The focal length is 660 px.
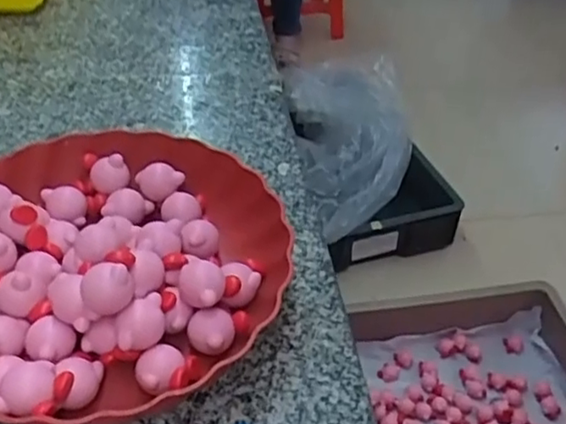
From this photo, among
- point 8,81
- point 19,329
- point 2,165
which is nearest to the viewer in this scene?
point 19,329

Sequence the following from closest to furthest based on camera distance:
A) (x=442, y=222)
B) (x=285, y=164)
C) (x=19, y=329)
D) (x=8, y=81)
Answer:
(x=19, y=329) → (x=285, y=164) → (x=8, y=81) → (x=442, y=222)

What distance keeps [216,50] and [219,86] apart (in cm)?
9.2

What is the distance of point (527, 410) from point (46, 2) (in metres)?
1.055

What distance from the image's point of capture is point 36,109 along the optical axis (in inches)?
25.13

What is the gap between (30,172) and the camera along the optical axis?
502mm

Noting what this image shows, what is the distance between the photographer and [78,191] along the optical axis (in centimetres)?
49.7

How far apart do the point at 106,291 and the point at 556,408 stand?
109.8 cm

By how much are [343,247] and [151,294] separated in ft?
3.586

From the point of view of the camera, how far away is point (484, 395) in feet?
4.117

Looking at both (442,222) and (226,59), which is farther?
(442,222)

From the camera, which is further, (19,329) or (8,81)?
(8,81)

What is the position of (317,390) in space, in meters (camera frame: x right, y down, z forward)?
(0.021, 0.109, 0.402)

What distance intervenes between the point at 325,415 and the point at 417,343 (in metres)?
0.960

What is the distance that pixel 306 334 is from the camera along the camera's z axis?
17.13 inches

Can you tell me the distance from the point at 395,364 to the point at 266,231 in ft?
2.982

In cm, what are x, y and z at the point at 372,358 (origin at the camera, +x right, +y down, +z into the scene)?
(17.7, 29.0, 130.4)

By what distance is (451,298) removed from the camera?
4.197 feet

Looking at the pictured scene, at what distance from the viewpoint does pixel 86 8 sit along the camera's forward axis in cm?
83.0

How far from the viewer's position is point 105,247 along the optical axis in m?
0.427

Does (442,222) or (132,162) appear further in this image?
(442,222)

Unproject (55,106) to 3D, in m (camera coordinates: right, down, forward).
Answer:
(-0.223, -0.104, 0.647)

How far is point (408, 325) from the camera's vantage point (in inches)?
51.17
